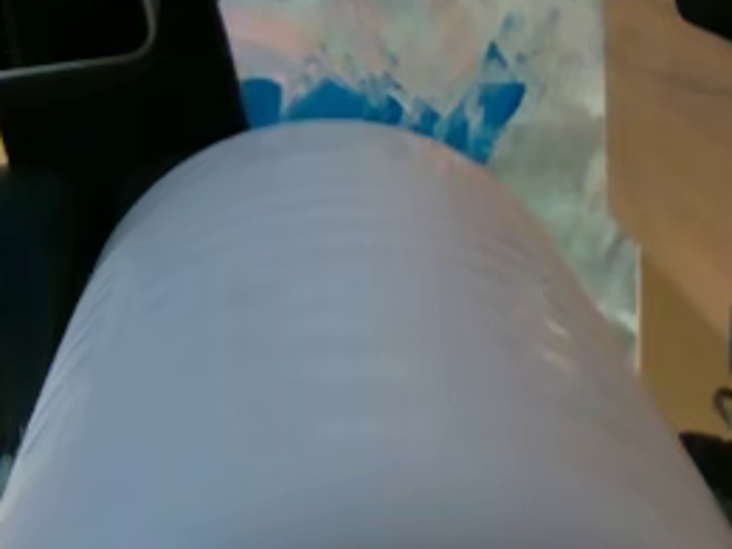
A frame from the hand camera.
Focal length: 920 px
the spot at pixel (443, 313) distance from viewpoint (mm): 84
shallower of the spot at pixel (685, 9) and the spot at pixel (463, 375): spot at pixel (463, 375)
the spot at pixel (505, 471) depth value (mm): 67
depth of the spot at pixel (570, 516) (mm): 66
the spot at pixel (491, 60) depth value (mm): 982
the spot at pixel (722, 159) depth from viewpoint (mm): 726
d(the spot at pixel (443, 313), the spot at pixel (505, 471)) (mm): 20
